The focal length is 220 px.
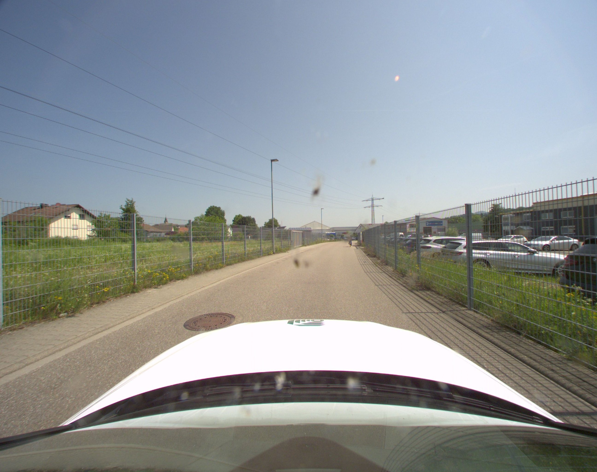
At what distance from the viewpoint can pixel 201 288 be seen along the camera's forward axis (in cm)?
649

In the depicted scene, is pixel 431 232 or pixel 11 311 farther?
pixel 431 232

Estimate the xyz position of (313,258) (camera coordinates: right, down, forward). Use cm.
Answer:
(70, 156, 1472)

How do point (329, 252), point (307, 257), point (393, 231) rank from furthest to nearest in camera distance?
1. point (329, 252)
2. point (307, 257)
3. point (393, 231)

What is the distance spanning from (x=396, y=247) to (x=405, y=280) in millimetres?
2623

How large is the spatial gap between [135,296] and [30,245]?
39039 millimetres

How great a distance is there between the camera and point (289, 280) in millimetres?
7563

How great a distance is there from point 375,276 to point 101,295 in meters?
7.91

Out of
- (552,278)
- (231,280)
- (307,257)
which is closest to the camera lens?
(552,278)

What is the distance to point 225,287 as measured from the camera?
6622mm

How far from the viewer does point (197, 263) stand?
8.95 m

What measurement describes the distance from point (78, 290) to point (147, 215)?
96.8 inches

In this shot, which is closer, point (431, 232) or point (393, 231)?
point (431, 232)

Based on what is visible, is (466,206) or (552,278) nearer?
(552,278)

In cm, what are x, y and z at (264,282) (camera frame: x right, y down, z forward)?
(-125, 153, 733)

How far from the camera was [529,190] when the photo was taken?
10.1 ft

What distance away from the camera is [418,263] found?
22.6 feet

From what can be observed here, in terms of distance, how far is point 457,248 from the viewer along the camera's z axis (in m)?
9.44

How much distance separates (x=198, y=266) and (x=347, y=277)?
19.0 feet

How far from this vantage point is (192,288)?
21.4 ft

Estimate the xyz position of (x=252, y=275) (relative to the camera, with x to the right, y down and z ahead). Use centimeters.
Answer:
(-195, 154, 861)

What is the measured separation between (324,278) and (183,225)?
17.9ft

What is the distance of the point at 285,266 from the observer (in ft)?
36.8
